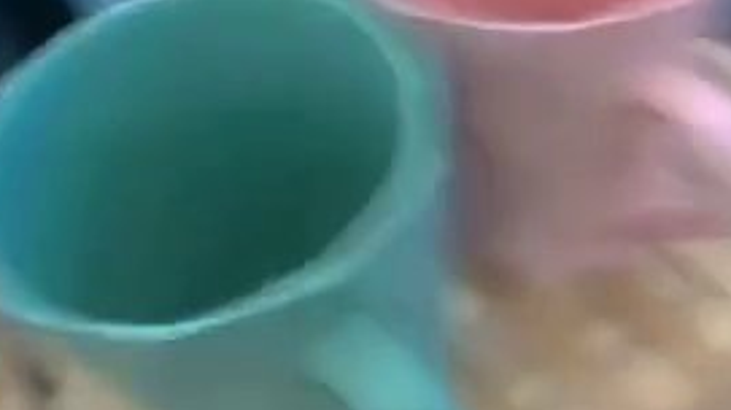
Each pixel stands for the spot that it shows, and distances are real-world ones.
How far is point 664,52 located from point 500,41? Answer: 3.4 cm
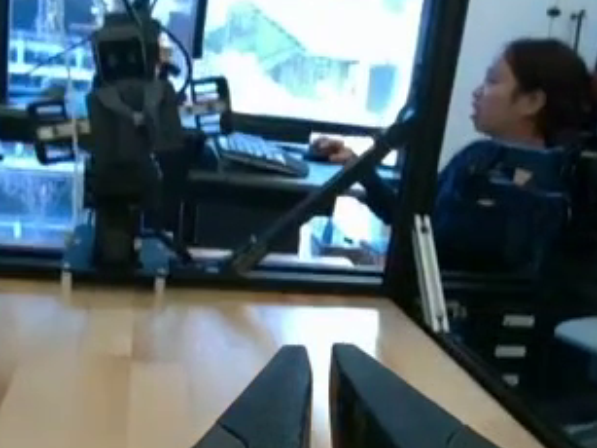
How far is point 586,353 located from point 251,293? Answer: 74.6 cm
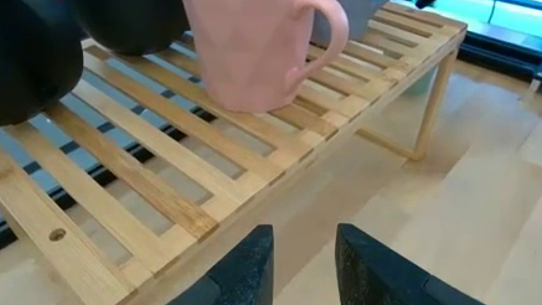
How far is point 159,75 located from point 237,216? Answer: 15.1 cm
